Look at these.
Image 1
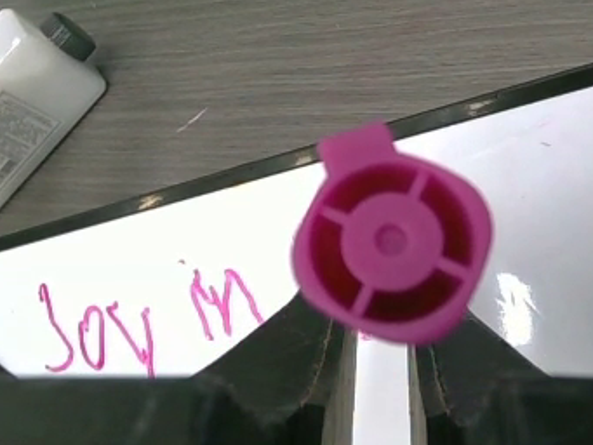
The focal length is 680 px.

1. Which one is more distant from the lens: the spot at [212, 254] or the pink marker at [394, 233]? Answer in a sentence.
The spot at [212, 254] lies farther out.
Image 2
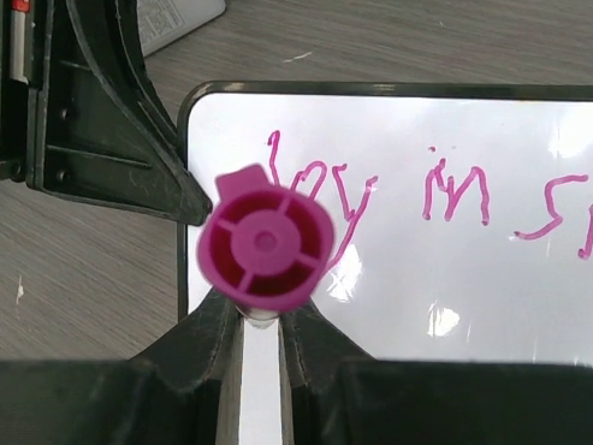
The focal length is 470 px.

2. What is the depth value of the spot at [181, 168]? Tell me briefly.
221 mm from the camera.
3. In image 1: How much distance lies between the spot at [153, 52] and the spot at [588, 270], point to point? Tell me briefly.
Roughly 390 mm.
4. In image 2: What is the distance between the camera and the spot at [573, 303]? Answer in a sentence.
The spot at [573, 303] sits about 182 mm away.
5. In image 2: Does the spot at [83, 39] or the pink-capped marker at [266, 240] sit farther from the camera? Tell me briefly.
Probably the spot at [83, 39].
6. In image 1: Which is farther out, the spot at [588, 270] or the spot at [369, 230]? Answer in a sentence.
The spot at [588, 270] lies farther out.
